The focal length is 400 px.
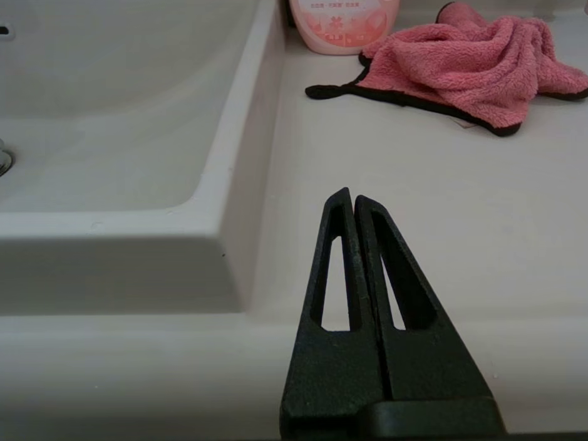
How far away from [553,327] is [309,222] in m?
0.14

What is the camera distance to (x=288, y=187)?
26.6 cm

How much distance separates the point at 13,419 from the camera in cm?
18.5

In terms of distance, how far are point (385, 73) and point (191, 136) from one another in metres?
0.18

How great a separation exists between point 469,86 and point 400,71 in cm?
7.6

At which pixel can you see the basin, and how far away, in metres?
[81,120], 0.450 metres

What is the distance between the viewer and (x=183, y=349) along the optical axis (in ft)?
0.60

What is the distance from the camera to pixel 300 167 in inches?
11.01

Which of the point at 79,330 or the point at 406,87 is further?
the point at 406,87

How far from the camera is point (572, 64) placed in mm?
363

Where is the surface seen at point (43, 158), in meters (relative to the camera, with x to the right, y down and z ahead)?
(-0.243, -0.061, 0.411)

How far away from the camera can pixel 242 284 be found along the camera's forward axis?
19.2 cm

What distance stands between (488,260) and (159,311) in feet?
0.56

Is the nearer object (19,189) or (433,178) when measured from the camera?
(433,178)

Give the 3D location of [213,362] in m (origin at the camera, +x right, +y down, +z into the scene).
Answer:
(-0.035, 0.063, 0.179)

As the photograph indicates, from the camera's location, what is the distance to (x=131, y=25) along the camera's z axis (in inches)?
16.15

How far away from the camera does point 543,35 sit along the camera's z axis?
305 millimetres

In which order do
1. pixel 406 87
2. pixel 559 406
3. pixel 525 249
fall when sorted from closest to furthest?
pixel 559 406, pixel 525 249, pixel 406 87

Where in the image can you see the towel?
(463, 71)
